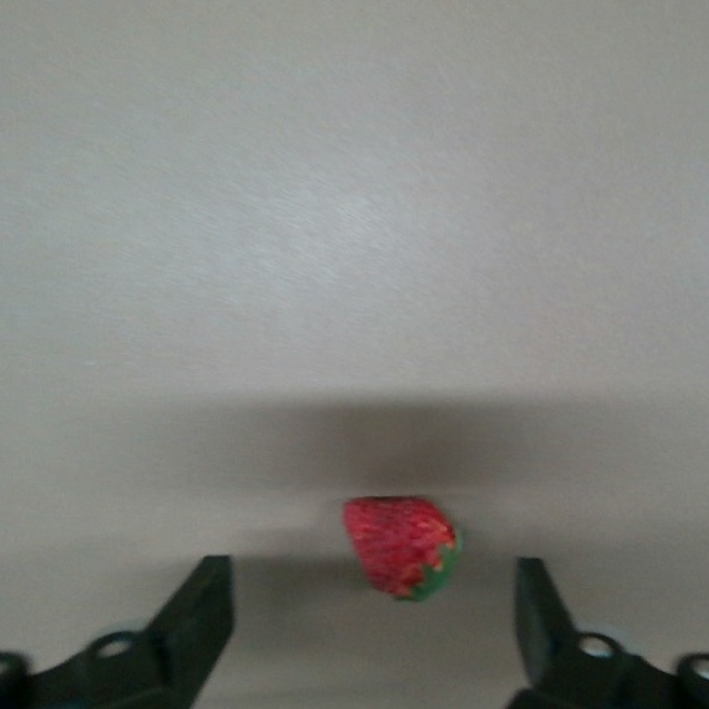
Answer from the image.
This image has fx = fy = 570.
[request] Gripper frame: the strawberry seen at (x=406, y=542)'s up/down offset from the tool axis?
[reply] 0.005 m up
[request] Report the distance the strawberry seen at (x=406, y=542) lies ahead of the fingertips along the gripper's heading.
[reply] about 0.012 m
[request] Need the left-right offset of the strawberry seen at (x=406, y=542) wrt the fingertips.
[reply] 0.010 m right
